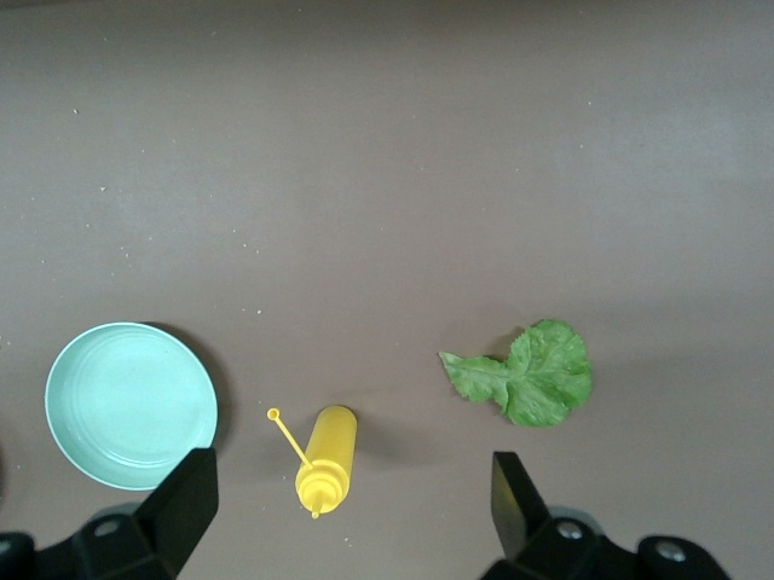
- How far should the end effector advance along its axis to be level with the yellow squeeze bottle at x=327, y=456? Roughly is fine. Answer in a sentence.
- The fingertips would draw level with the yellow squeeze bottle at x=327, y=456 after a forward move of 24 centimeters.
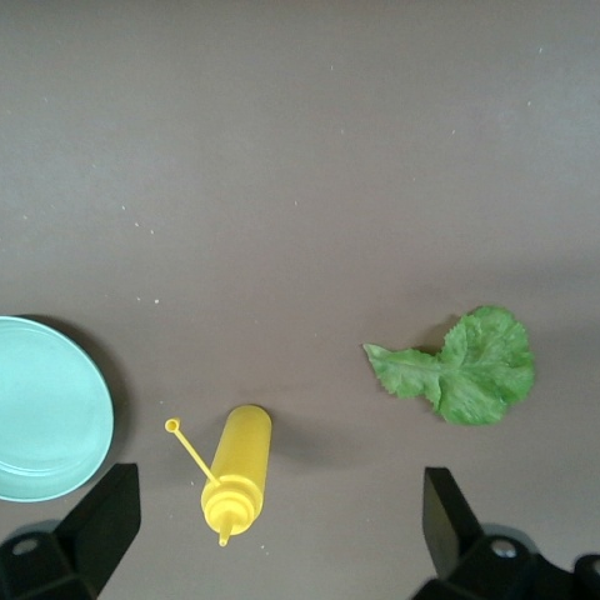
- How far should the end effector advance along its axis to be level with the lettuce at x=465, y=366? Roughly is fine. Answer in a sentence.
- The fingertips would draw level with the lettuce at x=465, y=366 after a forward move of 31 centimeters.
